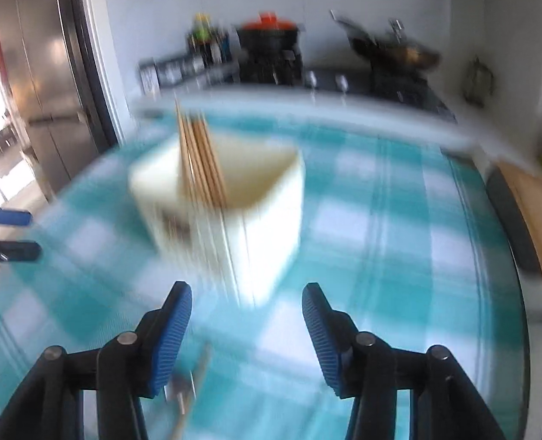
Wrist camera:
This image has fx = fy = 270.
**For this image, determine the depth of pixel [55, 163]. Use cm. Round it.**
I'd say 108cm.

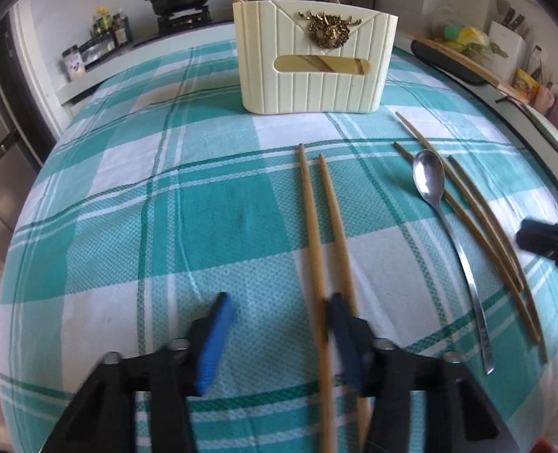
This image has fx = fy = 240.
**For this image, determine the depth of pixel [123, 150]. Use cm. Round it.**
I'd say 21cm.

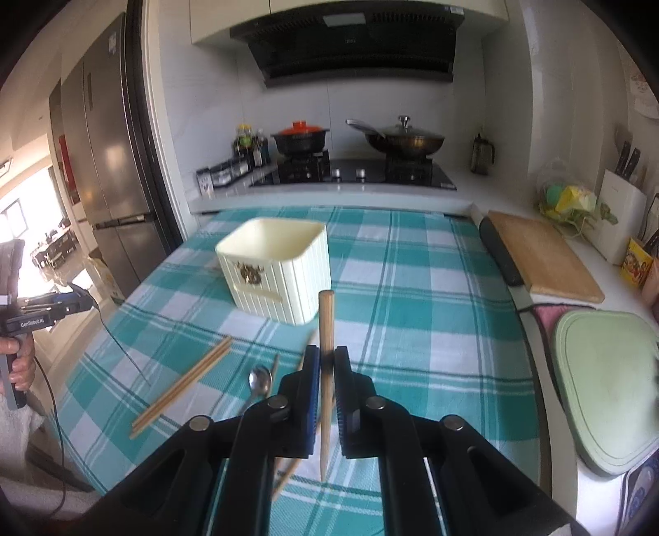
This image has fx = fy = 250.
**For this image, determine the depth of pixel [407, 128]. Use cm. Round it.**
I'd say 81cm.

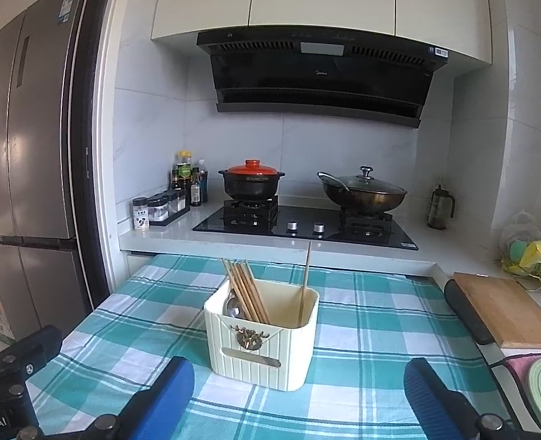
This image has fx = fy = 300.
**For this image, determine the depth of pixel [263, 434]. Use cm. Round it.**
I'd say 34cm.

